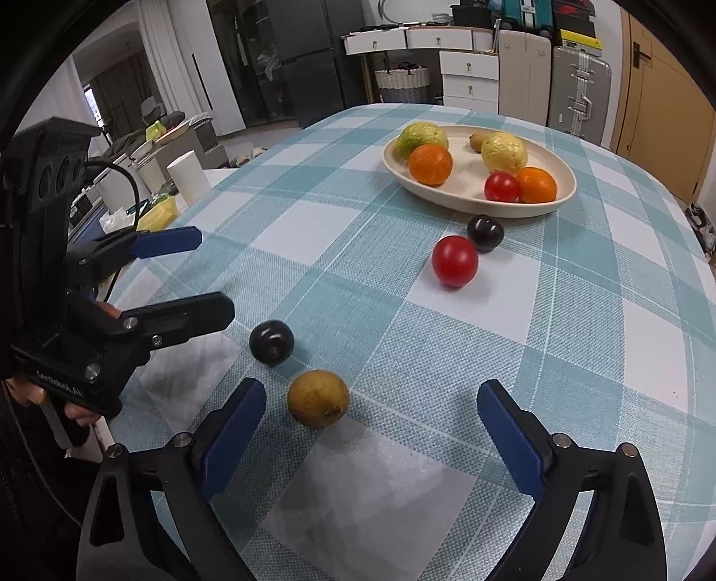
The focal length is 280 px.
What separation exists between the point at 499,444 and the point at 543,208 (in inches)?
6.67

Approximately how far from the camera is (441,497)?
9.8 centimetres

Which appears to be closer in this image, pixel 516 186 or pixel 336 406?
pixel 336 406

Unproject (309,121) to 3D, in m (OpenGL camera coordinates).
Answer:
(-0.501, 1.515, -1.790)

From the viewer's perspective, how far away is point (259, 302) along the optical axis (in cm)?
18.0

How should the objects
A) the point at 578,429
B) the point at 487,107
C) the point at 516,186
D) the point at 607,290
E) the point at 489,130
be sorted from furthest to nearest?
the point at 487,107 → the point at 489,130 → the point at 516,186 → the point at 607,290 → the point at 578,429

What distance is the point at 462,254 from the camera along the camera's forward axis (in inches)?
5.77

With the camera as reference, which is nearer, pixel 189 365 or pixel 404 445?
pixel 404 445

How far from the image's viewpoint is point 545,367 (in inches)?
4.92

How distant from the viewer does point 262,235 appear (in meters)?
0.23

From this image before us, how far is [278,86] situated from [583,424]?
2658 millimetres

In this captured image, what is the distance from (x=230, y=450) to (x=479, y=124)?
1.641 ft

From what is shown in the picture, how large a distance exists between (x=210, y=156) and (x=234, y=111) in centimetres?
141.3

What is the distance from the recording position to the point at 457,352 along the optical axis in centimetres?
13.9

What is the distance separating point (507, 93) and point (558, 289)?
5.277 feet

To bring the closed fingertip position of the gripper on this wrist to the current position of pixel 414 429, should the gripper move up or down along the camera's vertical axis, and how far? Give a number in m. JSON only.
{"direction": "down", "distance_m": 0.020}

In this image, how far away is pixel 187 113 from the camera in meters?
1.98

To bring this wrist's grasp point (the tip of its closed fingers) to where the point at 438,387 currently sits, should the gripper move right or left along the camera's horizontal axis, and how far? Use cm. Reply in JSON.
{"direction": "right", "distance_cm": 3.2}

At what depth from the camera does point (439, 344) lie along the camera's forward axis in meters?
0.14

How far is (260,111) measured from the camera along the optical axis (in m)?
1.96

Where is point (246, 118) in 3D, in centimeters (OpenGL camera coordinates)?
(-127.9, 195.3, -207.8)

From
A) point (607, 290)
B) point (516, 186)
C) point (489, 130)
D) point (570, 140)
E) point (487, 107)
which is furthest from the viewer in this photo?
point (487, 107)

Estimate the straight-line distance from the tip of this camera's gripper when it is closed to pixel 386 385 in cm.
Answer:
0.9

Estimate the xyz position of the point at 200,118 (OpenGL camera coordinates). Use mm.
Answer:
(-1000, 1114, -1071)

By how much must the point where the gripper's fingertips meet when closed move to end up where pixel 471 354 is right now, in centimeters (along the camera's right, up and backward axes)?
(5.2, 1.3, -0.8)

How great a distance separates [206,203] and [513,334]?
0.38 metres

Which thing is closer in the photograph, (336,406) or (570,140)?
(336,406)
